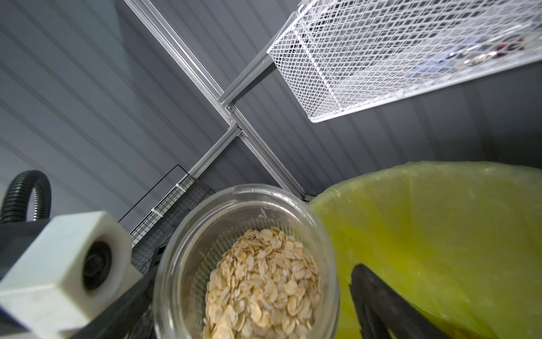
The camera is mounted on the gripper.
Tell me the distance from the camera to the tilted jar at (179, 264). Give it in inches. Tell me briefly.
Answer: 3.3 inches or so.
If you measured straight from the tilted jar at (179, 264) to the surface at (343, 189) with a ruler, what would you get (inches)? Tell me briefly.
Answer: They're about 7.6 inches apart.
distance camera the surface at (118, 314)
Give it in inches. Tell me briefly.
Answer: It's roughly 2.5 inches from the lens.
What's the z-distance of the surface at (343, 189) from the camera (inches)? Tell me briefly.
Answer: That's 8.8 inches.
Checking: how far is the surface at (470, 251) from the surface at (171, 152) (inches)? Tell me briefly.
Answer: About 24.7 inches.
